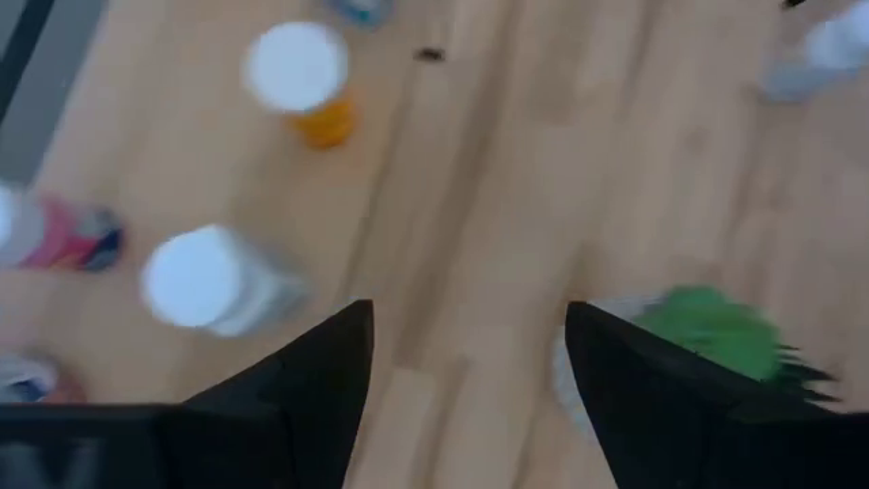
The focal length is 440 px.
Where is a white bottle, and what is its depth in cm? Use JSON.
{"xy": [831, 59], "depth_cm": 38.1}
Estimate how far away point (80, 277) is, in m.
0.254
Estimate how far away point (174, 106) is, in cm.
26.8
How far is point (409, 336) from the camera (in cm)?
40.7
